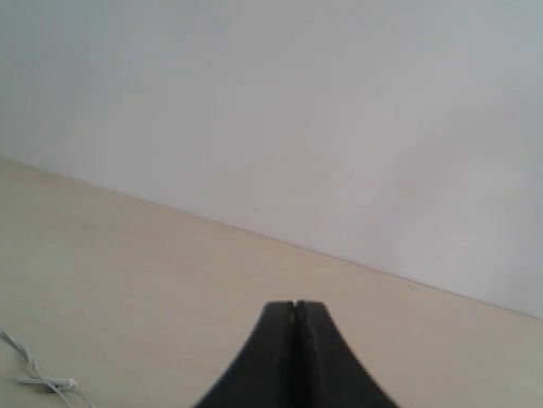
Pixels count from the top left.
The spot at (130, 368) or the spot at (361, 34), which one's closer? the spot at (130, 368)
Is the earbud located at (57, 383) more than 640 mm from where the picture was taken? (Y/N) N
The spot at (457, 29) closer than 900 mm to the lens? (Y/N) Y
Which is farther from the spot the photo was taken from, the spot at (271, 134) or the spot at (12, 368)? the spot at (271, 134)
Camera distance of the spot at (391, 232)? about 683 mm
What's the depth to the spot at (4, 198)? about 603 mm
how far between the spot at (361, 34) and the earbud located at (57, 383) about 453 mm
